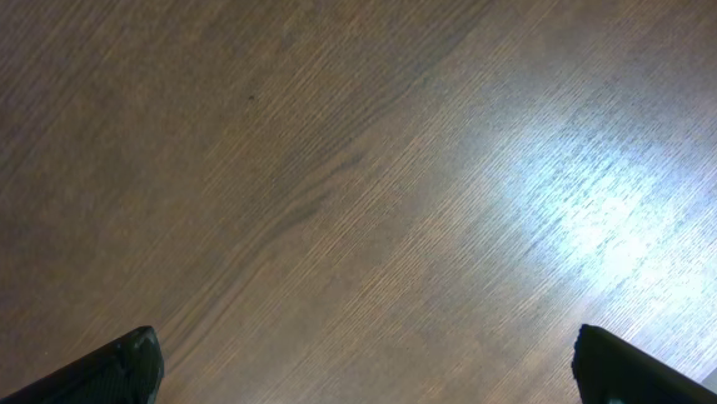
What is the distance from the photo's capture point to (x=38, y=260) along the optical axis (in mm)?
284

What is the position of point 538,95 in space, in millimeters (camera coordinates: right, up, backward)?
(133, 78, -298)

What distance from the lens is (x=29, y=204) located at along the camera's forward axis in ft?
0.905

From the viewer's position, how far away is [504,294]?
33.0 cm

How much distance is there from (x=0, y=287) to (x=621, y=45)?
0.482 m

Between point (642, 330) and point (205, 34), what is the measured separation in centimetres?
42.3

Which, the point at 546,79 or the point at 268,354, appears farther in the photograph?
the point at 268,354

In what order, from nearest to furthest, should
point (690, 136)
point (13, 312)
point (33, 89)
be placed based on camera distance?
point (33, 89), point (13, 312), point (690, 136)

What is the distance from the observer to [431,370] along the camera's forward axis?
33.7cm

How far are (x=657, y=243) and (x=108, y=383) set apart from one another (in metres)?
0.393

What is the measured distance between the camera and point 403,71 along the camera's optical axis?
28.4 centimetres

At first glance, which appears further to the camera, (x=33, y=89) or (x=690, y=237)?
(x=690, y=237)

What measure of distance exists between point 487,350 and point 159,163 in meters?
0.294

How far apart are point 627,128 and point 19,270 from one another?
1.512 ft

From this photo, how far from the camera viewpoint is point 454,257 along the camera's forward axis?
1.043 feet

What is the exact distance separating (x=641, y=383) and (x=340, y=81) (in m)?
0.247

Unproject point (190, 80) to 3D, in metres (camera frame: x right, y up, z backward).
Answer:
(-0.112, 0.081, -0.271)

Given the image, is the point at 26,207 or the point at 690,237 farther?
the point at 690,237

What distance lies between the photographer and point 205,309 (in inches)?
12.00

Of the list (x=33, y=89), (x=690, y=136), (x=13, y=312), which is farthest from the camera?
(x=690, y=136)

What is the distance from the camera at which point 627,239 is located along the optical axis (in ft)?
1.087

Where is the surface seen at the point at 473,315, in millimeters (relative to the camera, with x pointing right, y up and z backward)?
(94, -93, -331)

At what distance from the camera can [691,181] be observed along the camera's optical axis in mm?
326
